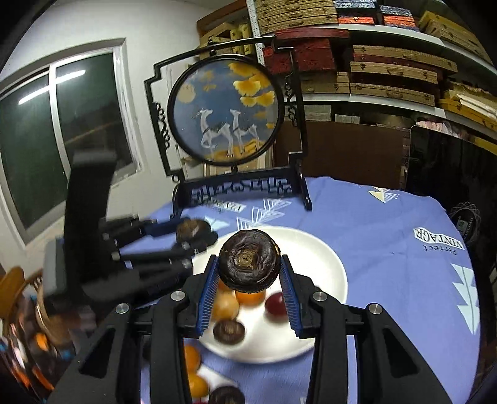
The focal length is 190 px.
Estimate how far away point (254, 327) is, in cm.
23.0
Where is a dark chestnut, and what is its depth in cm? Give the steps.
Position in the image: (249, 263)
Opposite edges: (249, 230), (249, 293)
Size in pixels = 293 - 230 = 63 px
True size ≈ 4.0 cm
Distance from the camera = focal length · true size / size in pixels = 190 · 4.0 / 63 = 12.1 cm
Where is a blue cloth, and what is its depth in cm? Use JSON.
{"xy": [371, 247], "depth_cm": 31.6}
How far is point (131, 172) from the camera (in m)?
1.241
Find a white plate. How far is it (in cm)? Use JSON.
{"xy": [268, 341], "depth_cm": 20.6}
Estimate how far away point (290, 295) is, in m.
0.083
